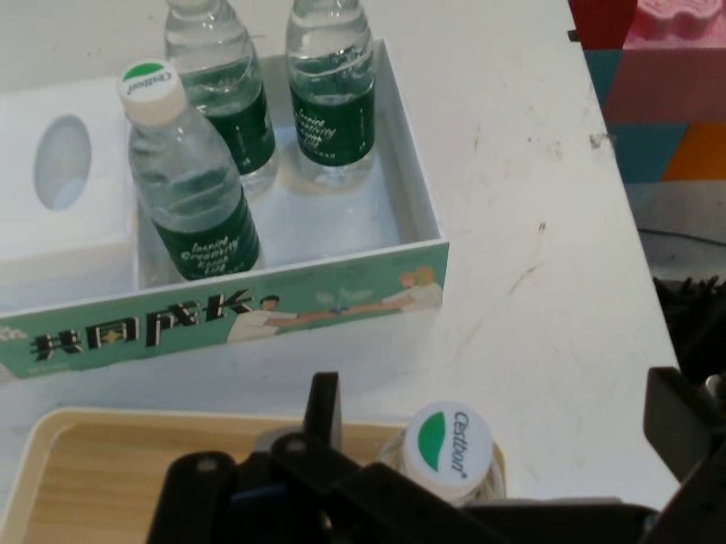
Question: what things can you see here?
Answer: there are some water bottles, a white box with a green printed front, a white tissue box, a light wooden tray and black gripper parts on or above a white table.

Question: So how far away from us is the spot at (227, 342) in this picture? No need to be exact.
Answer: Looks like 48 centimeters.

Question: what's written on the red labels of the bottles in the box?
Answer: the labels are green, not red

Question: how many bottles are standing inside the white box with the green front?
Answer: three bottles

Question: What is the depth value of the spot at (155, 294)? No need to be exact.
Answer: It's about 42 centimeters away.

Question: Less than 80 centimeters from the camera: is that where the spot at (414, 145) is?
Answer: Yes.

